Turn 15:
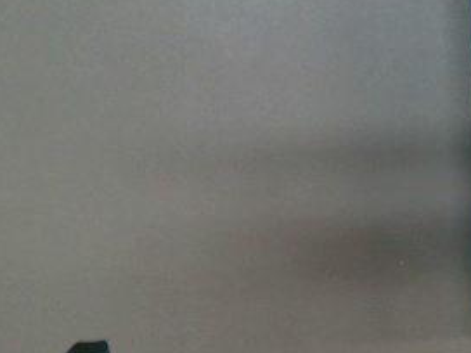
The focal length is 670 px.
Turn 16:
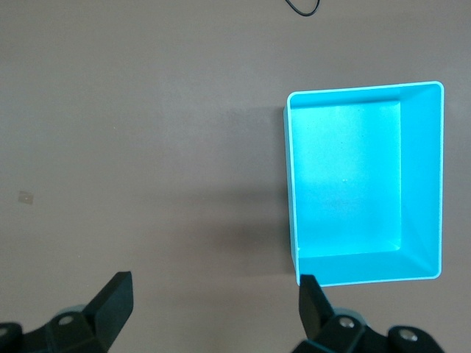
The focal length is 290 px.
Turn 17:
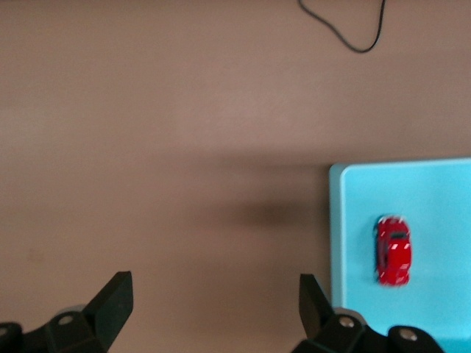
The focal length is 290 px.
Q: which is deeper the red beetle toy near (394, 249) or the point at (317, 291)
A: the red beetle toy near (394, 249)
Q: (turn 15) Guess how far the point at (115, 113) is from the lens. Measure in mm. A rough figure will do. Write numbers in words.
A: five hundred seventy-three millimetres
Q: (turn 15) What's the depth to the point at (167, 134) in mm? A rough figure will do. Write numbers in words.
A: five hundred sixty-nine millimetres
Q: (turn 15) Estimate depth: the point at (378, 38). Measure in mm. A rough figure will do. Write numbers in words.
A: five hundred twenty-one millimetres
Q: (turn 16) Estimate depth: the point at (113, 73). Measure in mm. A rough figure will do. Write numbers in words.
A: five hundred thirty millimetres
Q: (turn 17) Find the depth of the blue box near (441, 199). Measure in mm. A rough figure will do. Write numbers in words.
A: four hundred thirty-one millimetres
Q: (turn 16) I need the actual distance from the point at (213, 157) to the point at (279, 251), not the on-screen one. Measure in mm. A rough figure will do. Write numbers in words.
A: two hundred twenty-seven millimetres
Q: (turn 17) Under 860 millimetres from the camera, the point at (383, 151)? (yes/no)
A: yes
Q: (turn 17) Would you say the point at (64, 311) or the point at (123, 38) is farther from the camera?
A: the point at (123, 38)
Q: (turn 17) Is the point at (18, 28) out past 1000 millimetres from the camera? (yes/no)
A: no
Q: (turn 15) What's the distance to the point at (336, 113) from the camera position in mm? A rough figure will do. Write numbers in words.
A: five hundred thirty-nine millimetres
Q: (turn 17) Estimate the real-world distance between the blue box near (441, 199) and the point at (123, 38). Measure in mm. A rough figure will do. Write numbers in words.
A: five hundred forty-six millimetres
